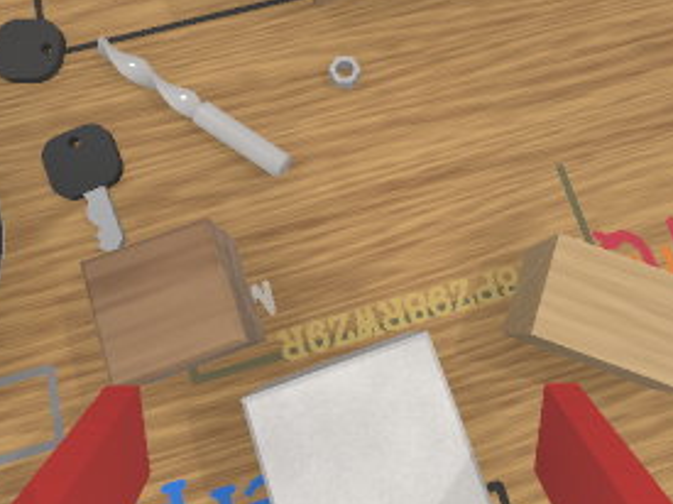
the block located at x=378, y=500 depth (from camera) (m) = 0.114
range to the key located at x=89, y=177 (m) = 0.161
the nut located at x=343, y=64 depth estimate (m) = 0.167
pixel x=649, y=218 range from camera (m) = 0.159
